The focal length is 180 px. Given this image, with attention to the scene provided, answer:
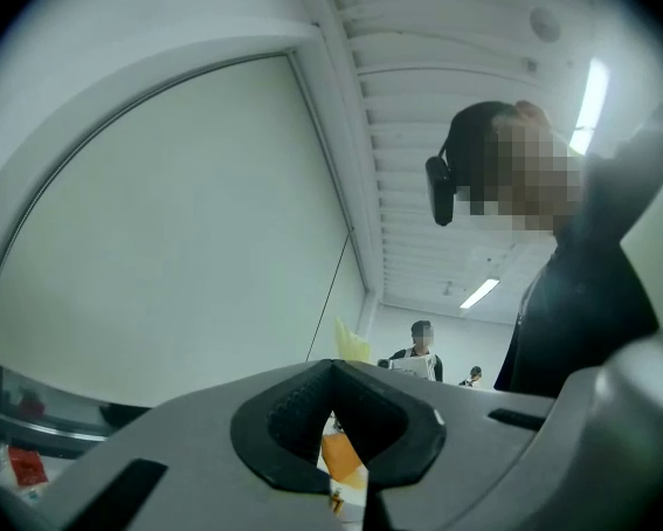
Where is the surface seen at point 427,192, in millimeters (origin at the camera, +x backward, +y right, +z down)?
(-1691, 1015, -786)

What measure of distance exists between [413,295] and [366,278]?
4.256 ft

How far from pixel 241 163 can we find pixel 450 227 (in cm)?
223.5

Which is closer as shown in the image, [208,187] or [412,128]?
[208,187]

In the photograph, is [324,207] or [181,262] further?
[324,207]

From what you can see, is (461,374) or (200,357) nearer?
(200,357)

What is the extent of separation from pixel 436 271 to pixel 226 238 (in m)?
2.975

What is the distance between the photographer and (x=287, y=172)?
960mm

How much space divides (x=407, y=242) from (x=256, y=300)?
219.5cm

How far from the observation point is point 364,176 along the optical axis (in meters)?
1.566

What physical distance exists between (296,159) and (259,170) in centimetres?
35.4

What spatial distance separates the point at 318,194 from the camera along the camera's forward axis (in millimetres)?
1337

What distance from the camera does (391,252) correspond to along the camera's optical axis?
2702 mm

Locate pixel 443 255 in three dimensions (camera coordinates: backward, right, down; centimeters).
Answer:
(-233.9, 163.4, -16.0)

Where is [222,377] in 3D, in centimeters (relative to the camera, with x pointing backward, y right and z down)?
(-63.4, -49.3, 50.2)

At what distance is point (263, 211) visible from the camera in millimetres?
837

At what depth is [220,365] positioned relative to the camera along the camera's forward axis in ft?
2.065

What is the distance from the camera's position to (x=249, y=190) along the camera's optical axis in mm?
734

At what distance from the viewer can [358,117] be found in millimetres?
1150

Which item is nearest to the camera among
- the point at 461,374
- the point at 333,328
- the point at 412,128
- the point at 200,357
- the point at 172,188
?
the point at 172,188

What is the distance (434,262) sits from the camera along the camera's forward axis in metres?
2.535

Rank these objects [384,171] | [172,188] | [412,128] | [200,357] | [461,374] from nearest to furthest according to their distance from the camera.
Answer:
[172,188] → [200,357] → [412,128] → [384,171] → [461,374]

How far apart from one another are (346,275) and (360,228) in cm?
59.3
